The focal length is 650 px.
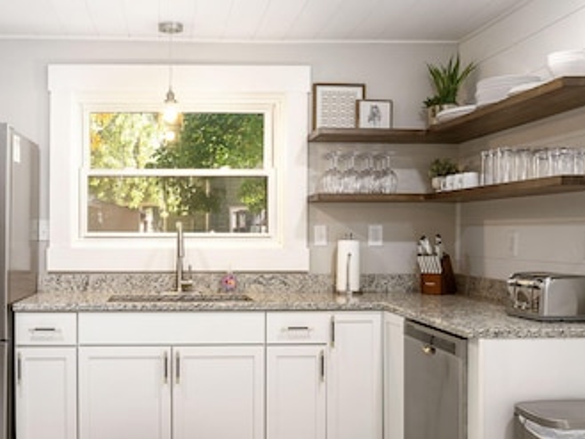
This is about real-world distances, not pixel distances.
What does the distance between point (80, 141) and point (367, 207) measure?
5.67 ft

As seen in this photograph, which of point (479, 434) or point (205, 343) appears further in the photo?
point (205, 343)

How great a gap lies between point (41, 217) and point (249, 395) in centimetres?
155

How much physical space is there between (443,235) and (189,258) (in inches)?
59.2

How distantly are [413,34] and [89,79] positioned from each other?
1.85 m

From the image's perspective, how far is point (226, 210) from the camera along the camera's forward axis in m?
3.86

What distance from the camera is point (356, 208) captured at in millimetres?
3895

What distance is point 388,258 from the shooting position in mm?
3919

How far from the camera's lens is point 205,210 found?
12.6ft

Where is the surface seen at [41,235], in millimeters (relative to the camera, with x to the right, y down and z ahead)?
(-1433, 90, 3522)

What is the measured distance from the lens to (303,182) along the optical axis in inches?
150

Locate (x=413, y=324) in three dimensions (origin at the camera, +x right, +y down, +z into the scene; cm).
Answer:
(52, 46, 295)

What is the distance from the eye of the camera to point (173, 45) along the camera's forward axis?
370 cm

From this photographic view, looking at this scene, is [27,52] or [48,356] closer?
[48,356]

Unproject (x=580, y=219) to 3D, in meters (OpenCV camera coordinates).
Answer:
(1.17, 0.00, 2.91)

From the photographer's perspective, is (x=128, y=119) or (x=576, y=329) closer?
(x=576, y=329)

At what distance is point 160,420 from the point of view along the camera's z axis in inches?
120

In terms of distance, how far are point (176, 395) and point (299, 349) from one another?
2.10 ft

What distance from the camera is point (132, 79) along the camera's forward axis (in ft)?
12.0

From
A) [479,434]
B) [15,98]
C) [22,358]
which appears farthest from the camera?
[15,98]

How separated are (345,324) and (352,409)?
421 millimetres

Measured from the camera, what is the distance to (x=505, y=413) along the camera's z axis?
2.39 meters

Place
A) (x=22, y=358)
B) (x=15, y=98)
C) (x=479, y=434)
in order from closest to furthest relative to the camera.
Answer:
1. (x=479, y=434)
2. (x=22, y=358)
3. (x=15, y=98)
